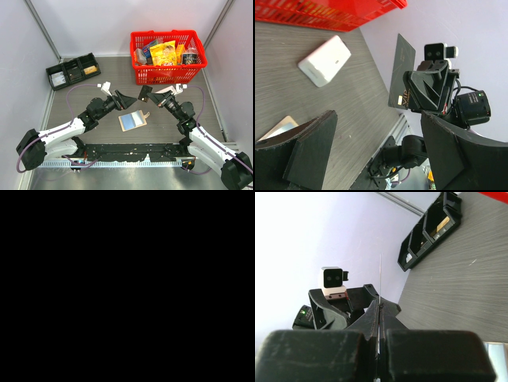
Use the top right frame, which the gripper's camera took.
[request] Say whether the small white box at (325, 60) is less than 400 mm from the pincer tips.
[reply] Yes
